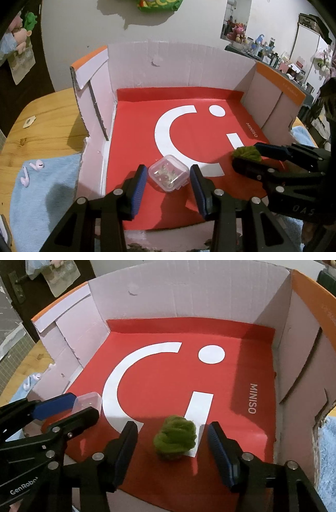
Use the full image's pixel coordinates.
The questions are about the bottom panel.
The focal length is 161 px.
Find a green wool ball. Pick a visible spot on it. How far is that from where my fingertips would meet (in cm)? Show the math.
Where the fingertips would meet: pixel (173, 429), depth ≈ 12.9 cm
Green wool ball: pixel (174, 438), depth ≈ 10.2 cm
Ahead = object depth - fingertip depth = 10.2 - 12.9 = -2.7 cm
Right of the fingertips ≈ 0.1 cm
Down from the fingertips ≈ -0.1 cm
Straight-line distance = √(ahead² + right² + down²) = √((-2.7)² + 0.1² + (-0.1)²) = 2.7 cm
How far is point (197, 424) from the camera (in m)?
0.136
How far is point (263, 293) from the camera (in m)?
0.132
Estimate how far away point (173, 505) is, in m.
0.094
